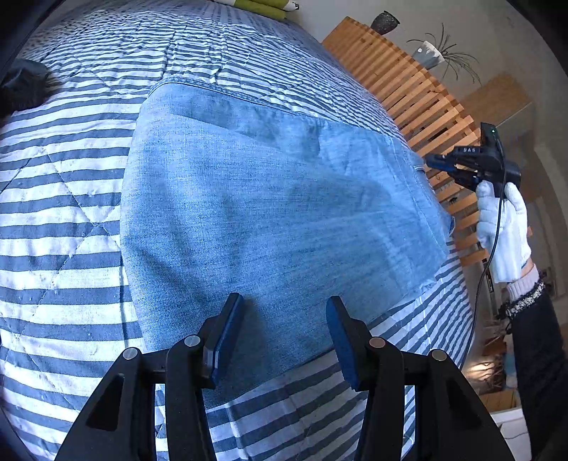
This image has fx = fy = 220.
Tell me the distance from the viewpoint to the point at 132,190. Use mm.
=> approx. 99 mm
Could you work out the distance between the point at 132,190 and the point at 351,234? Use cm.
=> approx. 17.3 cm
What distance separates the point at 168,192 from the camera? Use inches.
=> approx. 4.4 in
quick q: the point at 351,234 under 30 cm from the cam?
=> yep
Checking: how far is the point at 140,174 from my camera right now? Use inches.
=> approx. 4.1 in
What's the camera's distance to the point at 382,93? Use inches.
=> approx. 27.3 in
